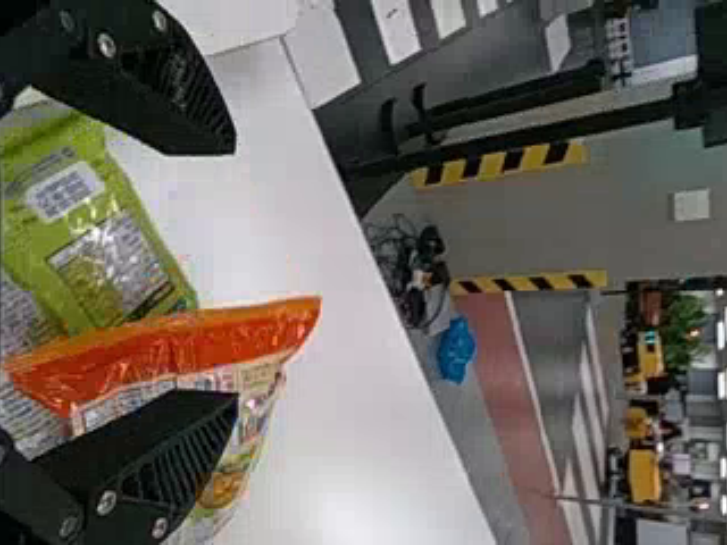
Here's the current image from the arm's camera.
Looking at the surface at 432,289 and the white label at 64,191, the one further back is the surface at 432,289.
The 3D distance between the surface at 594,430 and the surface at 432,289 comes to 5.65m.
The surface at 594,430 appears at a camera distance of 6.66m.
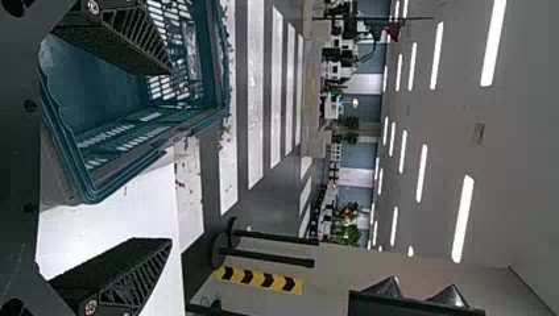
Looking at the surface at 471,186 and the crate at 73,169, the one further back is the surface at 471,186.
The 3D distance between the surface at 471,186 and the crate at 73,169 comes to 4.32m.
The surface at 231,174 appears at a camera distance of 2.82m.
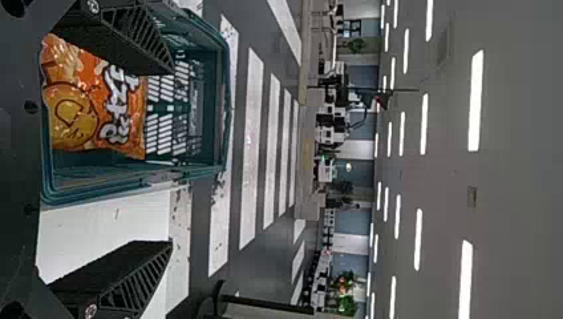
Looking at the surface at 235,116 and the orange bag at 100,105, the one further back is the surface at 235,116.
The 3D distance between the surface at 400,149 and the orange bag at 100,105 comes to 8.93m.
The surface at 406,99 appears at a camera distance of 7.90m.
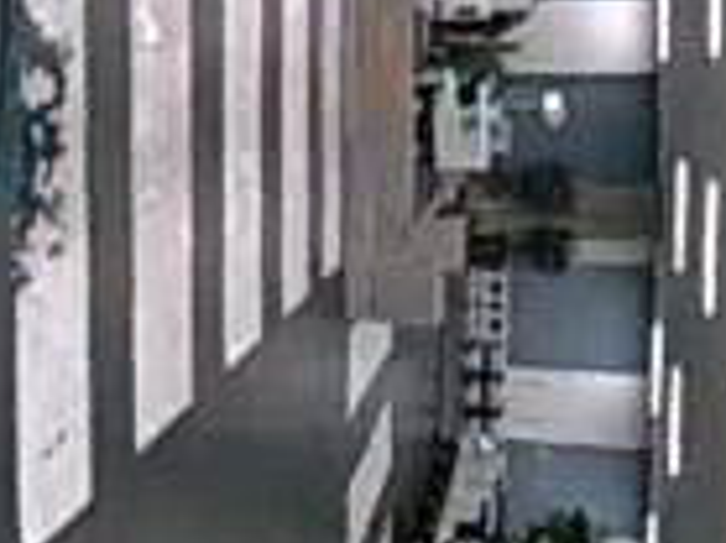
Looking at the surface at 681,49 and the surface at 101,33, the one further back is the surface at 681,49.
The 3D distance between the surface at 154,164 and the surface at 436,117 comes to 6.06m.
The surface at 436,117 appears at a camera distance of 9.16m.
